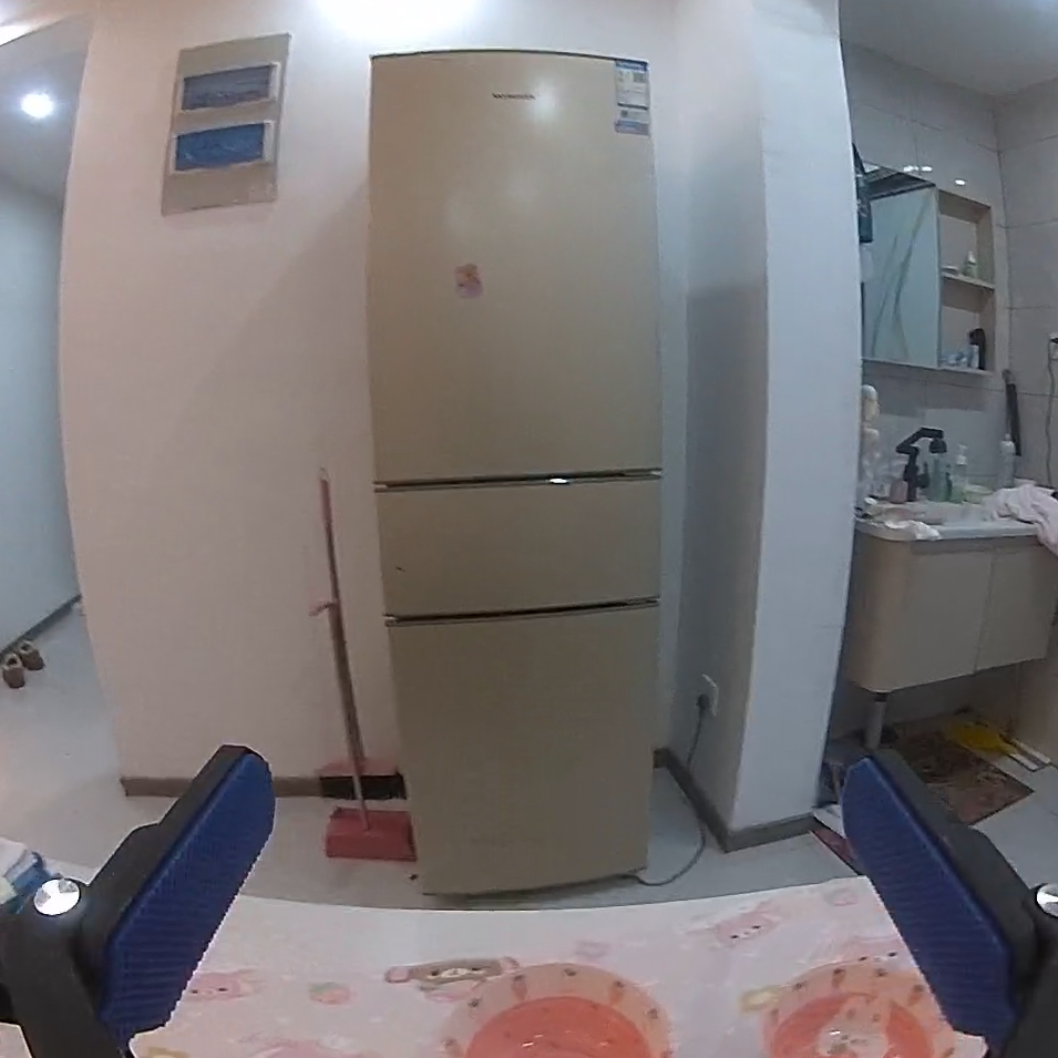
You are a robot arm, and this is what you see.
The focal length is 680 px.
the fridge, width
Approximately 50.4 cm.
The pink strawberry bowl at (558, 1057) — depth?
Approximately 30.8 cm.
